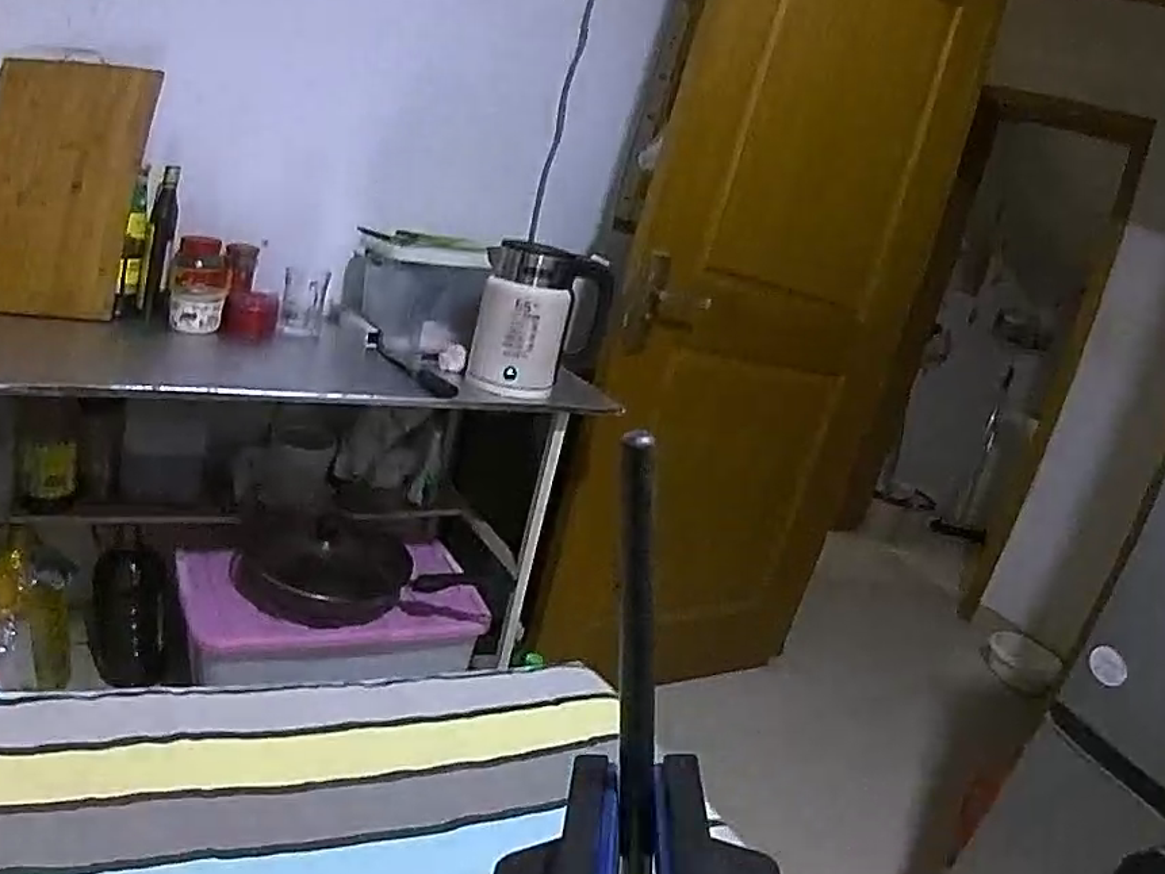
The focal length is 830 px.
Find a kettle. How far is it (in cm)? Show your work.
Position in the image: (527, 310)
Edges: (526, 395), (556, 249)
Size in pixels = √((556 - 526)² + (395 - 249)²) = 149 px
Physical size ≈ 23.4 cm
Distance from the camera = focal length · physical size / size in pixels = 830 · 23.4 / 149 = 130.3 cm
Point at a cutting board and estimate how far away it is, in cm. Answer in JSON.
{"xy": [60, 145], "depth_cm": 98.4}
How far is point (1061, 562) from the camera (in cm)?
267.3
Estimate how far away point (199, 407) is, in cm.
129.4
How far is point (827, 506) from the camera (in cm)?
206.5
